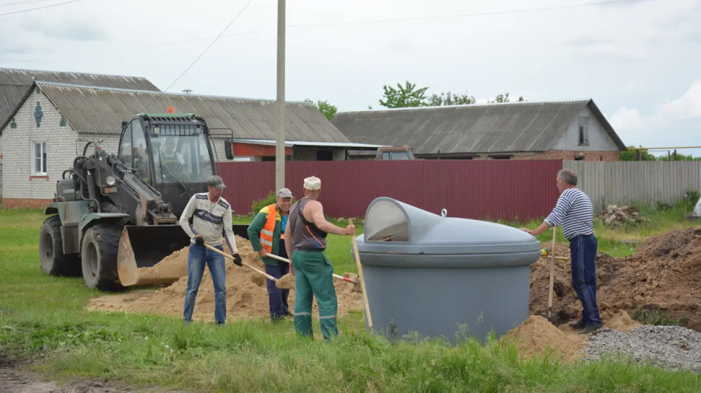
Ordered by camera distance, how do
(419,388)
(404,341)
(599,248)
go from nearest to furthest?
(419,388) < (404,341) < (599,248)

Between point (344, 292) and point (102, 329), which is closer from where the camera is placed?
point (102, 329)

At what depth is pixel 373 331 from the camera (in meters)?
7.64

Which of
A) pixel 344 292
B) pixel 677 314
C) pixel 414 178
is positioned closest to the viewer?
pixel 677 314

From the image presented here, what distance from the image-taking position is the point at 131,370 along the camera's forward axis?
691 centimetres

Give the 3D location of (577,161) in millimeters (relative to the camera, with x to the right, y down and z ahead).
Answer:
(6110, -944, 22562)

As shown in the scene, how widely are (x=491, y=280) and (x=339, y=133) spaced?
34291 mm

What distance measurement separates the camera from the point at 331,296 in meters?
7.97

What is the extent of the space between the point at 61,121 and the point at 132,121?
2069cm

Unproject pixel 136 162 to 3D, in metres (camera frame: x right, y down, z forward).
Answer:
(-3.74, -0.59, 14.63)

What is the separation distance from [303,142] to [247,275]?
77.5 feet

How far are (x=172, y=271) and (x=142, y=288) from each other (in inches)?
44.9

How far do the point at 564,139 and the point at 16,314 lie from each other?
3206cm

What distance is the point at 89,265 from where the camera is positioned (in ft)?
45.2

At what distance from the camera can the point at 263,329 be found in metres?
9.34

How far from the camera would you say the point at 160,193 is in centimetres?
1409

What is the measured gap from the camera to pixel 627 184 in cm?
2439

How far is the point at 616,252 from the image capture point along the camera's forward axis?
687 inches

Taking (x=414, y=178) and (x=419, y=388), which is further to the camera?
(x=414, y=178)

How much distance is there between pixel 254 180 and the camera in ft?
101

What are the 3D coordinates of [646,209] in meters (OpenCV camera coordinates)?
(8.37, 0.36, 23.66)

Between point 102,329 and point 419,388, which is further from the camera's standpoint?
point 102,329

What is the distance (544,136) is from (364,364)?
3297 cm
